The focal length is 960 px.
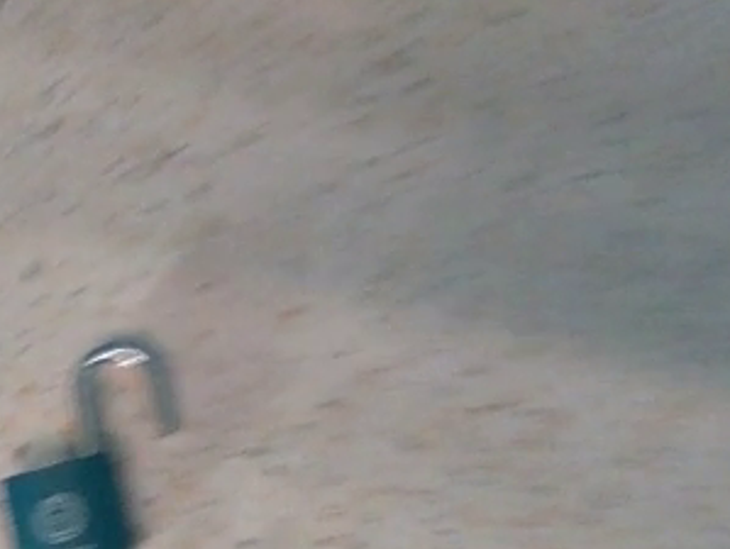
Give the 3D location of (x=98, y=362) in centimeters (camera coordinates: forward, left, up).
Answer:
(21.8, 6.2, -2.0)

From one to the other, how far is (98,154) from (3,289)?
0.128 ft

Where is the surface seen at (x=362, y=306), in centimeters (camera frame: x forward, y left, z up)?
(21.5, 0.1, -0.7)

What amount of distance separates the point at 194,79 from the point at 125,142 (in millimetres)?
22

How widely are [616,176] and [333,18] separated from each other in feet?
0.246

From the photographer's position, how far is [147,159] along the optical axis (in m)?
0.224

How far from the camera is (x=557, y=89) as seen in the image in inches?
8.58

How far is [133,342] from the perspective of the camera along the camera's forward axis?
218mm

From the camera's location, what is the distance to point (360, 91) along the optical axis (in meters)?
0.222

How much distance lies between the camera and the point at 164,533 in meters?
0.212

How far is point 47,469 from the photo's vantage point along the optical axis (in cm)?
21.0

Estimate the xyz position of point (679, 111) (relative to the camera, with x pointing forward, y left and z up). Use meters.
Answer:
(0.215, -0.070, 0.036)

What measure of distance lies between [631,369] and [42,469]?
0.131 m

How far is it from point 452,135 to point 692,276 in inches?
2.39

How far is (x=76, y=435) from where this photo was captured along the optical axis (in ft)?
0.710

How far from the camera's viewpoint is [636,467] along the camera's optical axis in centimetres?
20.5

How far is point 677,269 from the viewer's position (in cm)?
21.0

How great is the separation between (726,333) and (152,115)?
13.8 centimetres
